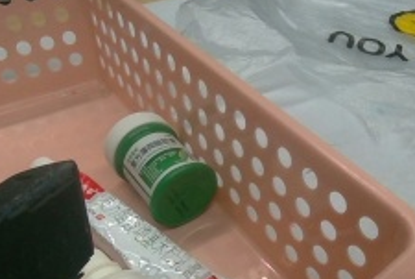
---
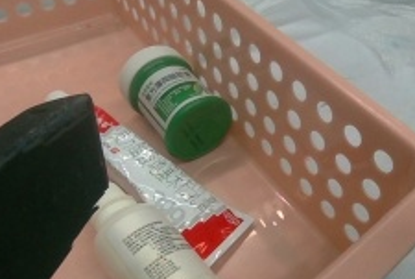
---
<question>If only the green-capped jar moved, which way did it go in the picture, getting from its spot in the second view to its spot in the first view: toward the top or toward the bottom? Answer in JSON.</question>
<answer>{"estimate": "toward the bottom"}</answer>
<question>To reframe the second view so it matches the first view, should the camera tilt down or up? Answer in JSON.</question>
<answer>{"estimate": "up"}</answer>
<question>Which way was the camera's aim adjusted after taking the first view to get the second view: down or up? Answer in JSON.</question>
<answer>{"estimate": "down"}</answer>
